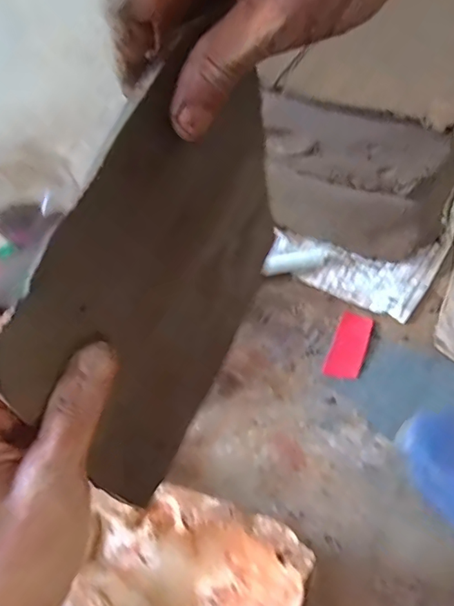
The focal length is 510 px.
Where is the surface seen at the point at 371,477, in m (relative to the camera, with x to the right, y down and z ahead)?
(0.166, 0.201, 0.592)

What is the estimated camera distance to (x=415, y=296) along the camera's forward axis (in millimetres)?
731

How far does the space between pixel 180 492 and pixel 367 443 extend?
0.793ft

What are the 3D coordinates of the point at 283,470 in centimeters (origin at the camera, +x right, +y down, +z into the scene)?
(6.5, 19.5, 59.3)

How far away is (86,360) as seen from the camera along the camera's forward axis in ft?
0.74

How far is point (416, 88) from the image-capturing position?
2.014 feet

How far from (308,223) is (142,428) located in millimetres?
541

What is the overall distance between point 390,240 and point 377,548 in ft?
1.34

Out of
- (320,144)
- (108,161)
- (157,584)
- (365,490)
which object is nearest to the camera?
(108,161)

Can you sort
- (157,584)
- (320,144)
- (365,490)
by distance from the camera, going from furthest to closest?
(320,144)
(365,490)
(157,584)

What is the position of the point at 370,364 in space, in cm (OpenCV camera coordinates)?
(19.1, 8.2, 68.4)

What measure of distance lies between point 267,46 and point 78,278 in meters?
0.12

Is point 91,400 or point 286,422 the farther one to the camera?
point 286,422

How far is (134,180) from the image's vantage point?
22.6 centimetres

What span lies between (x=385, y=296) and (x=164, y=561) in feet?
1.50

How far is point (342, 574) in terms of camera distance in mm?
529

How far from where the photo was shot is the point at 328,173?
2.223ft

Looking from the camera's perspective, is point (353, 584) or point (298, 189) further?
point (298, 189)

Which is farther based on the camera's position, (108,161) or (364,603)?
(364,603)

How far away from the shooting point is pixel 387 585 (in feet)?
1.72

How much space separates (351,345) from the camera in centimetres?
69.1

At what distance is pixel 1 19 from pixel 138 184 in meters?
1.28

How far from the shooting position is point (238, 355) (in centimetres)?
68.7
